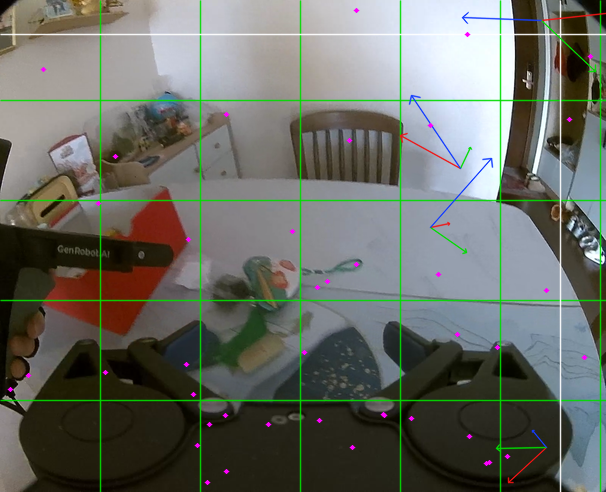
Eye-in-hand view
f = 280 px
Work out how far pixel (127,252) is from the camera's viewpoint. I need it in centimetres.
15.7 centimetres
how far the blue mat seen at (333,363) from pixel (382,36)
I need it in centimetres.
112.4 centimetres
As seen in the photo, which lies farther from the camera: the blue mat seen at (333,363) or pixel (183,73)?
pixel (183,73)
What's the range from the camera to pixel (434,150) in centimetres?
104.6 centimetres
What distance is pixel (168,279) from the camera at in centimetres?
39.2 centimetres
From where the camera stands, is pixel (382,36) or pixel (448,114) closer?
pixel (382,36)
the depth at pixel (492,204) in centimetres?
45.3 centimetres
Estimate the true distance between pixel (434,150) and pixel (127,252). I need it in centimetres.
121.7 centimetres
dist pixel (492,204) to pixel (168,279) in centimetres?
59.8 centimetres
